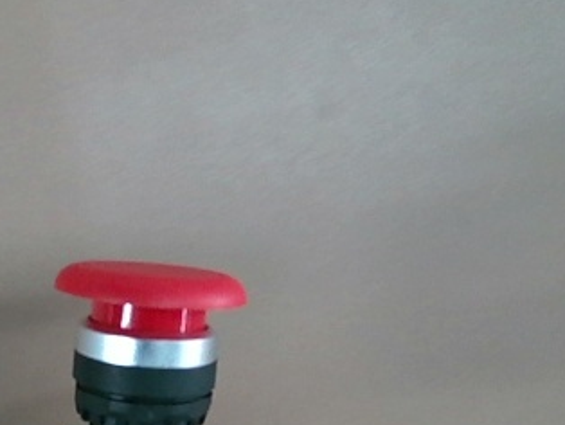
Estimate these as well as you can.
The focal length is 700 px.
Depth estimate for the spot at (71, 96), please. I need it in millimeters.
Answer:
approximately 280 mm
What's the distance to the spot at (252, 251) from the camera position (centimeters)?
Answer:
approximately 29.6 cm
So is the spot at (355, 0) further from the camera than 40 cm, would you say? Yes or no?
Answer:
no
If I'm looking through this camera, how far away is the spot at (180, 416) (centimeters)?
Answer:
approximately 13.1 cm
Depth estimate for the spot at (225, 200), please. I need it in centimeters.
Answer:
approximately 29.3 cm
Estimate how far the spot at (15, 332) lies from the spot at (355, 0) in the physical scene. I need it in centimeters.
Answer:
approximately 19.6 cm
